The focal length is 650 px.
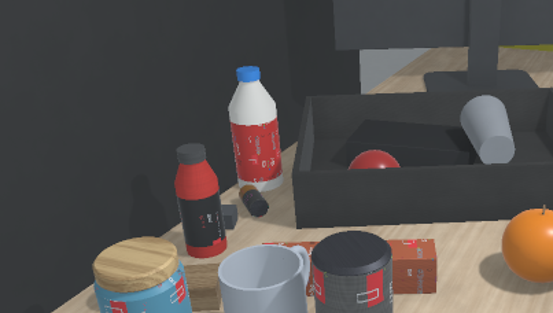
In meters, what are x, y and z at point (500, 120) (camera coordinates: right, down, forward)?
(0.298, -0.050, 0.833)

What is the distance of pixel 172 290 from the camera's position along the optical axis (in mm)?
542

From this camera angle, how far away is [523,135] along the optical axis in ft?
3.32

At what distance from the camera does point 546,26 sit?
1203 millimetres

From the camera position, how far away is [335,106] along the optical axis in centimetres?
104.3

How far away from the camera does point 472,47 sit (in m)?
1.21

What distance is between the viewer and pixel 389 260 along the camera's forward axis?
0.50 meters

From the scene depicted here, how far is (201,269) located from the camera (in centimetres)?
68.9

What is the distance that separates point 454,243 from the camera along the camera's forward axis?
2.406 ft

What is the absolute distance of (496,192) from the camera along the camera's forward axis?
758mm

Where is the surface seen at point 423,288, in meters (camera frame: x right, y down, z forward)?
(0.151, 0.137, 0.647)
